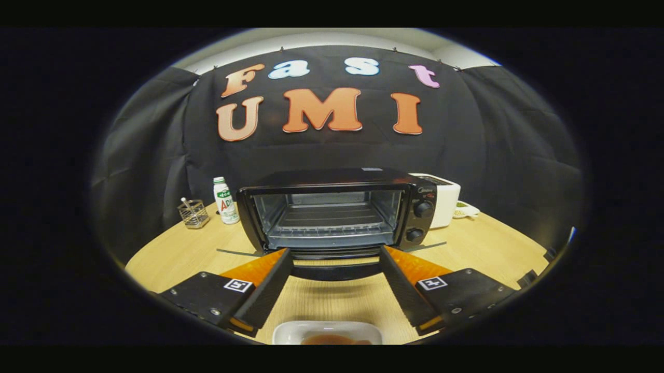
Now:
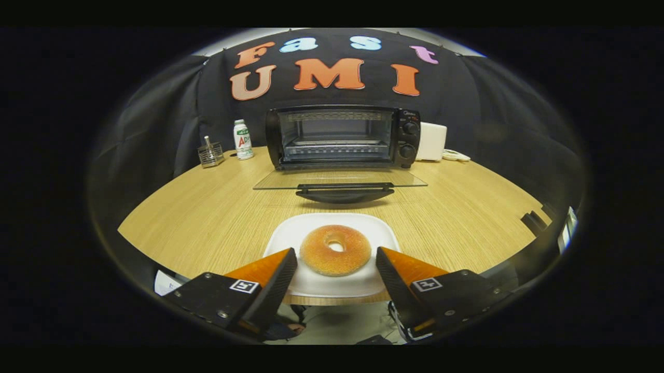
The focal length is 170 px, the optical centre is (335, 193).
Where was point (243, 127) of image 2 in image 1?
[223, 188]
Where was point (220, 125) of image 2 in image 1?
[208, 167]
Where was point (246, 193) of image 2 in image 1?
hidden
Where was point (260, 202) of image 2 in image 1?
hidden
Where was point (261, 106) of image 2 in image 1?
[249, 151]
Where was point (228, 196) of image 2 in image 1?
hidden
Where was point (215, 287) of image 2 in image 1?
on the gripper
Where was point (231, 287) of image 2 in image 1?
on the gripper
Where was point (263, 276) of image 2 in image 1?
on the gripper
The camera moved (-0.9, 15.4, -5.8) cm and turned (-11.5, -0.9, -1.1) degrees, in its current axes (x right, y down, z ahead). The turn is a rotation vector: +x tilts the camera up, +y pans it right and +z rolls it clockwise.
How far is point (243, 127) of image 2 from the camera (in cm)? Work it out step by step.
In image 1: (223, 188)
Lens distortion: too large to triangulate
Depth by eye ≈ 51.0 cm
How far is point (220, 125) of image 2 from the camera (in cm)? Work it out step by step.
In image 1: (208, 167)
Lens distortion: too large to triangulate
Depth by eye ≈ 80.2 cm
